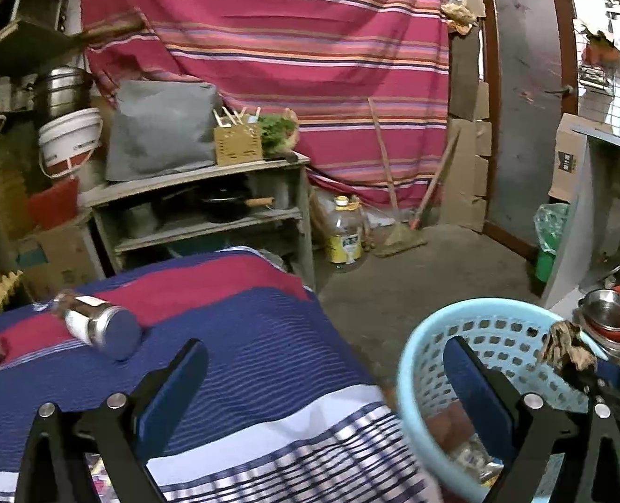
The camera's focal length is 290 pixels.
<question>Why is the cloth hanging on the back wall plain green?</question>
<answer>The hanging cloth isn't plain green; it is pinkish red with stripes.</answer>
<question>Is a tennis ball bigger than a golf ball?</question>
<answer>Yes, a tennis ball is bigger than a golf ball.</answer>
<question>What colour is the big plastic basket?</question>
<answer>Light blue</answer>
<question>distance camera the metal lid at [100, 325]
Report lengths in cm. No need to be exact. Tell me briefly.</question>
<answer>About 24 cm.</answer>
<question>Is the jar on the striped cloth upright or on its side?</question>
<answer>The jar is lying on its side.</answer>
